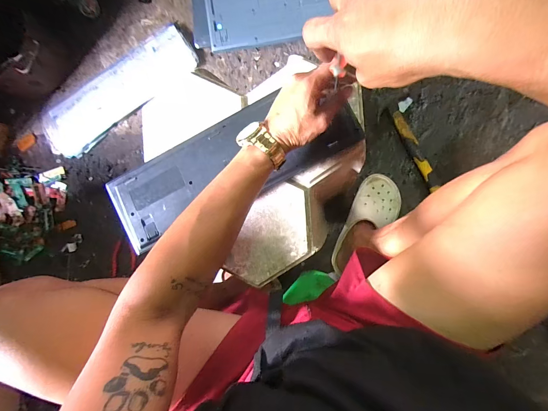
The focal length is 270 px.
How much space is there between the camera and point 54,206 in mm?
727

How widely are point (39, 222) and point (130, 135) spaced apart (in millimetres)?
329

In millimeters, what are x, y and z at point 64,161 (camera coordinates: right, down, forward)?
(-568, -120, 733)

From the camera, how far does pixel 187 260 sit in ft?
0.95

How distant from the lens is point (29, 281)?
362 mm

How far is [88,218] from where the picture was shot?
2.406ft

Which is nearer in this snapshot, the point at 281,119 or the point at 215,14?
the point at 281,119

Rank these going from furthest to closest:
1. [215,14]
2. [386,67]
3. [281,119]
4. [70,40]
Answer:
1. [70,40]
2. [215,14]
3. [281,119]
4. [386,67]

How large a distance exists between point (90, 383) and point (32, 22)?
0.82 m

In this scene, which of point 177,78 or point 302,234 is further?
point 177,78

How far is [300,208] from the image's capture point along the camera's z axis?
45.7 centimetres

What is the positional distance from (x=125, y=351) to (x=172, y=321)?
4.9cm

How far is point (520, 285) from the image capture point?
274 millimetres

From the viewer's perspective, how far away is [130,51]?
725mm

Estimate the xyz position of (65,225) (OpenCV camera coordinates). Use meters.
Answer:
(-0.553, 0.053, 0.718)

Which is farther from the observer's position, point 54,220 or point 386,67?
point 54,220

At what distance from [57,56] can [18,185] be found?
350mm

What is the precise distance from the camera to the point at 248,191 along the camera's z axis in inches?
13.35

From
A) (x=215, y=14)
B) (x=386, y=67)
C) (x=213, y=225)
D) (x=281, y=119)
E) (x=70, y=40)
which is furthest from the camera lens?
(x=70, y=40)

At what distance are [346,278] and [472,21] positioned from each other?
1.322ft

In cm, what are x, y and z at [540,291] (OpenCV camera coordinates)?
(26.2, 8.4, 26.5)

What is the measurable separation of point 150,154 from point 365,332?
0.46m

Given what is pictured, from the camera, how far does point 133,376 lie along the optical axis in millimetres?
218
